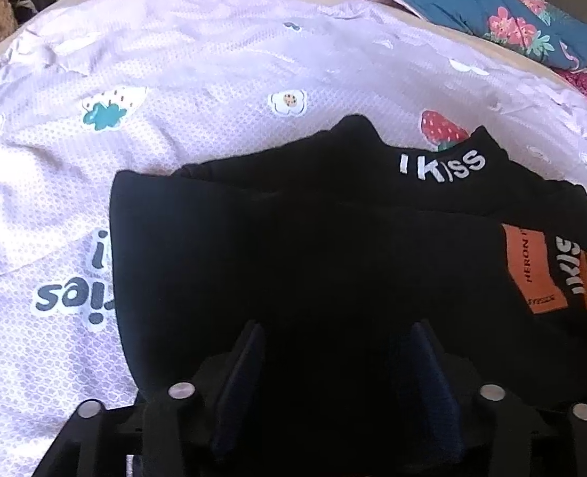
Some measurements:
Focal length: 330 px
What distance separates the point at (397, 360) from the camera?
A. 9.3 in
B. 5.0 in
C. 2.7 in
B
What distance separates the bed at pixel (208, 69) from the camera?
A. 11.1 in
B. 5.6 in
A
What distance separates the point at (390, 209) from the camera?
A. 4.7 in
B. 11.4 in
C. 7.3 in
C
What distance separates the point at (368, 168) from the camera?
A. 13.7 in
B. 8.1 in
B
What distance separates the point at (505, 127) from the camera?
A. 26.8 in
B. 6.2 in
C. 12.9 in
C
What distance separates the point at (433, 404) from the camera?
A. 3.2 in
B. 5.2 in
A
